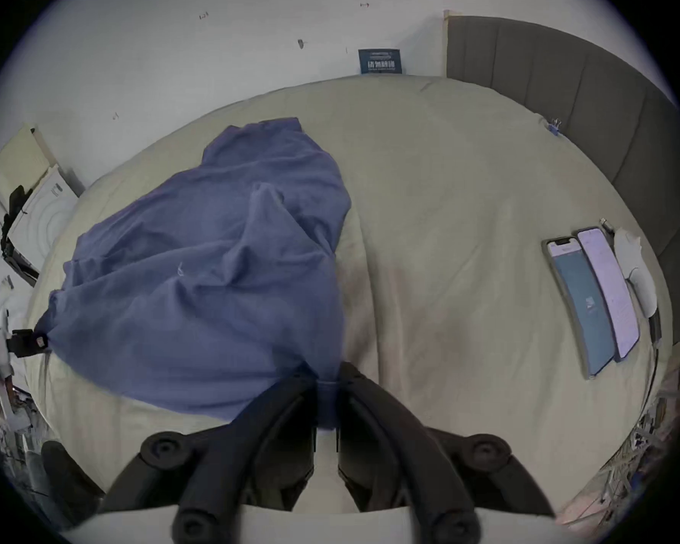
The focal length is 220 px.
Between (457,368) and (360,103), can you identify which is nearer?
(457,368)

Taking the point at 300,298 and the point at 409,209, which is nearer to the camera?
the point at 300,298

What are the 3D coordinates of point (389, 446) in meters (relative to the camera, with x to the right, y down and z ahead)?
(0.015, 0.050, 0.048)

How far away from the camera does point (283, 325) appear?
140 millimetres

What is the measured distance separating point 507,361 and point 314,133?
0.363 meters

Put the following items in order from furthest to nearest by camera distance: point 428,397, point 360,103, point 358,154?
point 360,103 → point 358,154 → point 428,397

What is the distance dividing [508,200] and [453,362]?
0.599ft

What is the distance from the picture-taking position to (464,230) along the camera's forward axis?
16.8 centimetres

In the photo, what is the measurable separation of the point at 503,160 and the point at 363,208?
0.731ft

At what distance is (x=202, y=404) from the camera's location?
126 mm

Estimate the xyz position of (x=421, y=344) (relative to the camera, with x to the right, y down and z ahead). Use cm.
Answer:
(5.3, 4.7, 13.0)

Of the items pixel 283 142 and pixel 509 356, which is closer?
pixel 509 356

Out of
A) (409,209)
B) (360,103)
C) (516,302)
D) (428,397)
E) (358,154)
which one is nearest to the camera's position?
(428,397)

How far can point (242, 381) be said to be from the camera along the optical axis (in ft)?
0.442

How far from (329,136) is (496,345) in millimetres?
318

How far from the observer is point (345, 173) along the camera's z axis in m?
0.220

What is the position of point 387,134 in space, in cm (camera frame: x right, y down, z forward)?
(6.9, -19.4, 26.3)

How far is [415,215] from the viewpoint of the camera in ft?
0.594

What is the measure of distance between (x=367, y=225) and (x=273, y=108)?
482mm

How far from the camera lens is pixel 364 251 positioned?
0.168 m

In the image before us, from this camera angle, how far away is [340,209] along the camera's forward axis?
0.619 feet

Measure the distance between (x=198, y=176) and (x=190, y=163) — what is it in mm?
146

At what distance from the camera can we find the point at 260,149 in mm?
247
